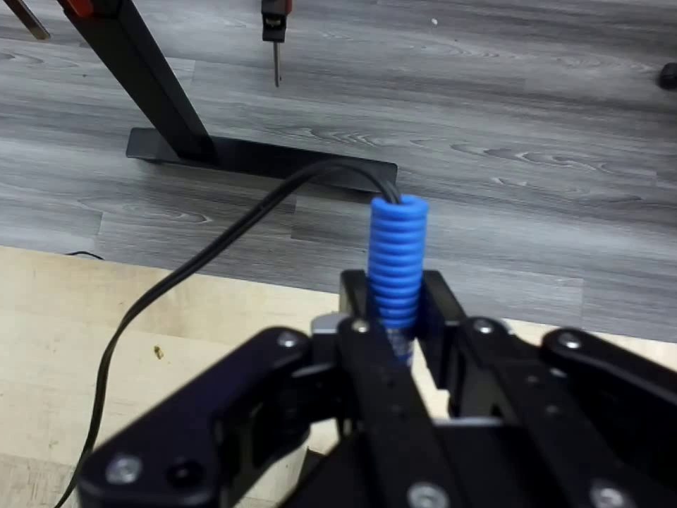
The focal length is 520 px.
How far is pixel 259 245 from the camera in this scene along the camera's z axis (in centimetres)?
129.3

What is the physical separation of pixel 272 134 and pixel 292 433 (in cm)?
129.0

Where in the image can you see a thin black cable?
(165, 285)

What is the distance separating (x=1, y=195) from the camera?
1297 millimetres

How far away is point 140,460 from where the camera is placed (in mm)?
82

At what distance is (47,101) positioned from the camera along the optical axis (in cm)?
134.8

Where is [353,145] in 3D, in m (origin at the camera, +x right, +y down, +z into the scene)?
(0.037, -0.281, 1.350)

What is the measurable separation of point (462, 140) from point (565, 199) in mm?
290

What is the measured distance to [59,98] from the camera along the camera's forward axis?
1.35 m

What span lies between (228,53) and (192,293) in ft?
3.97

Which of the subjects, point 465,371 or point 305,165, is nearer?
point 465,371

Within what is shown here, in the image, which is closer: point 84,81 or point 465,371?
point 465,371

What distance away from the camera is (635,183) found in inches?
53.08

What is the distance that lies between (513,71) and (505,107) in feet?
0.34

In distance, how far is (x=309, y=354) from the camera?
12.3 centimetres

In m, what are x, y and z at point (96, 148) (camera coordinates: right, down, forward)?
(-0.641, -0.280, 1.327)

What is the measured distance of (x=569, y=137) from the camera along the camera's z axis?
136.7cm

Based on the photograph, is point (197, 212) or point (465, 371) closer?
point (465, 371)
